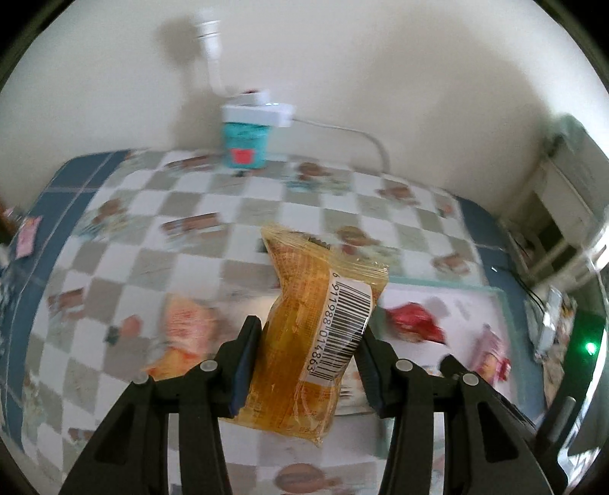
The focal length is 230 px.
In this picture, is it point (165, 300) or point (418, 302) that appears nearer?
point (165, 300)

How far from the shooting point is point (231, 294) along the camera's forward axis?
272 millimetres

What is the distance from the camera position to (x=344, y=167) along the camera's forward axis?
0.46 meters

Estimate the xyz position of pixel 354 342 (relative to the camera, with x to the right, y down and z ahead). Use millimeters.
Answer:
(22, 35, 95)

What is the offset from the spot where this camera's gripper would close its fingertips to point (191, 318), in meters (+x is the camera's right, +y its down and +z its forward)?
(-0.114, 0.023, 0.084)

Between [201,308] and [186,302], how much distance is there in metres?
0.02

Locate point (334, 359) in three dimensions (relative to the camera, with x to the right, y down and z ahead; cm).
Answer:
(1.3, 4.1, 9.2)

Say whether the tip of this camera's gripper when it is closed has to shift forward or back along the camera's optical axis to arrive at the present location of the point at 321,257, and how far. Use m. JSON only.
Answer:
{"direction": "back", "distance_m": 0.019}

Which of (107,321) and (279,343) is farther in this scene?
(107,321)

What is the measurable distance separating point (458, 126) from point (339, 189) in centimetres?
32.7

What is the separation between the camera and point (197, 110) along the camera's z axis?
36.1cm

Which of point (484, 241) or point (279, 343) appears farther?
point (484, 241)

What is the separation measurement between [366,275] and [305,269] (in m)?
0.03

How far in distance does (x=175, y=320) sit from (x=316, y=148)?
1.358 feet

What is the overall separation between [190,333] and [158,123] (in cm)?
45.2

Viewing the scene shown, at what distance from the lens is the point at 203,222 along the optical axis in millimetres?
324

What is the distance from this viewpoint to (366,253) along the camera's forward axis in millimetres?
345

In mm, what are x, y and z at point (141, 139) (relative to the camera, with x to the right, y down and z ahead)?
(-375, -283, 392)

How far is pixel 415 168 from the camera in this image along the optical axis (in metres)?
0.48

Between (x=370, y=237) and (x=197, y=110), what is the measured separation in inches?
16.31

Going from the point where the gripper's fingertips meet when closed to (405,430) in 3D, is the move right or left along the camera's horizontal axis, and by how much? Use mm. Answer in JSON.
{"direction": "right", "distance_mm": 27}

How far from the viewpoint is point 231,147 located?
367 mm

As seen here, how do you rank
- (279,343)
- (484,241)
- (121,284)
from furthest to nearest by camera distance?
(484,241), (121,284), (279,343)

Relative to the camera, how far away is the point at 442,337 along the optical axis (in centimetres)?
22.0

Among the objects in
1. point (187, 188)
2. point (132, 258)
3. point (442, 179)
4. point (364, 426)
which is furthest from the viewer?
point (442, 179)

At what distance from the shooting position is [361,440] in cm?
19.9

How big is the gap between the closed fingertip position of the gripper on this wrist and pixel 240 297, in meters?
0.16
